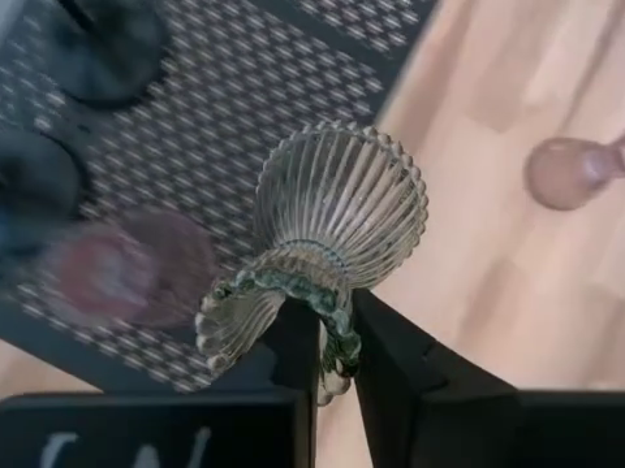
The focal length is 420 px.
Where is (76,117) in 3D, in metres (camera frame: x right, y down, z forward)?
(-0.137, -0.067, 0.238)

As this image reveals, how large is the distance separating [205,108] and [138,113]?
0.039 m

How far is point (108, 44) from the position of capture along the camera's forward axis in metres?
0.225

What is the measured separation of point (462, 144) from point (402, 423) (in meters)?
0.375

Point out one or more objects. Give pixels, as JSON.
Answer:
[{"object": "olive ribbed glass holder", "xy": [326, 228]}]

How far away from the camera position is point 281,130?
0.815 ft

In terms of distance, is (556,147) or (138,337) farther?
(556,147)

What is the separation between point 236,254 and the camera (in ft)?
0.795

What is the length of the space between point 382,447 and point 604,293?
1.395ft

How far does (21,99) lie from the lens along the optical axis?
9.28 inches

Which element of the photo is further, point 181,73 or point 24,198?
point 181,73

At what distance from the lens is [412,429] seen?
0.061m

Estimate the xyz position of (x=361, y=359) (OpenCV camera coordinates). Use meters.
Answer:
(0.010, 0.026, 0.087)

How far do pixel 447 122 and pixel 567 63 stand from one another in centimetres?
13.4

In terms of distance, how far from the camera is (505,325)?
0.397 meters

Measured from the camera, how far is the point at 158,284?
237mm

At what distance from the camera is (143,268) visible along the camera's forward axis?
237 millimetres

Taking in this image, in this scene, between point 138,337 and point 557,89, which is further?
point 557,89
